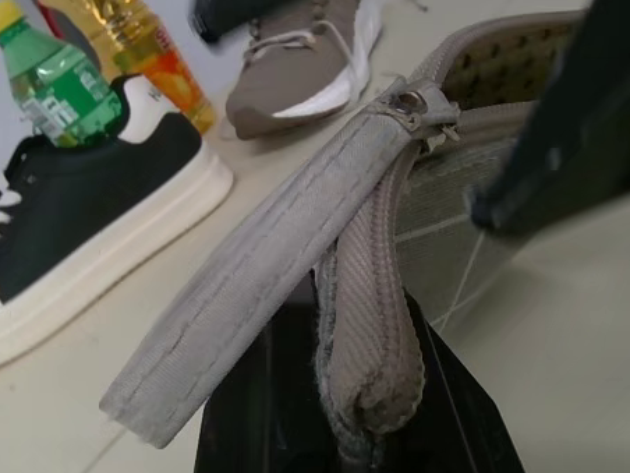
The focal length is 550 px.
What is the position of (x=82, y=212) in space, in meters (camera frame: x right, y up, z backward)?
(-0.155, 0.016, -0.356)

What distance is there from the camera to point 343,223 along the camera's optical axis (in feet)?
0.229

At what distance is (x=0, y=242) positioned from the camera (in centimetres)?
34.7

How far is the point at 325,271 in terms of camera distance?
6.8 centimetres

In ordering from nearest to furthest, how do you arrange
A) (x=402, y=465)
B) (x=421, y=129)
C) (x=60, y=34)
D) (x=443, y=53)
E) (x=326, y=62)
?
(x=402, y=465)
(x=421, y=129)
(x=443, y=53)
(x=326, y=62)
(x=60, y=34)

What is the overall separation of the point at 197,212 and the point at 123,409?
33.9cm

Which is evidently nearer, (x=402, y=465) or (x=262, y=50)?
(x=402, y=465)

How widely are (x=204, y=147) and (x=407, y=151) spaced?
34.1cm

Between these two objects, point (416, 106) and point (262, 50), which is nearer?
point (416, 106)

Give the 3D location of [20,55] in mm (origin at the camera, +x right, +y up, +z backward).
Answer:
(-193, 119, -345)

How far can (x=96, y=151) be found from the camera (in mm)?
357

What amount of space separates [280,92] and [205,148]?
0.070 meters

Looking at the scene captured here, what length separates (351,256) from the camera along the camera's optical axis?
67 mm

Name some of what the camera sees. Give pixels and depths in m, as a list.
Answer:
- grid pouch (363, 265): 0.066 m

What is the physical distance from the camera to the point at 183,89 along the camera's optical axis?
544mm

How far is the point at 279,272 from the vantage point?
0.064 m

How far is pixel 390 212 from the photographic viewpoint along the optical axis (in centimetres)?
7.3

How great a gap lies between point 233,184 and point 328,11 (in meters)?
0.164
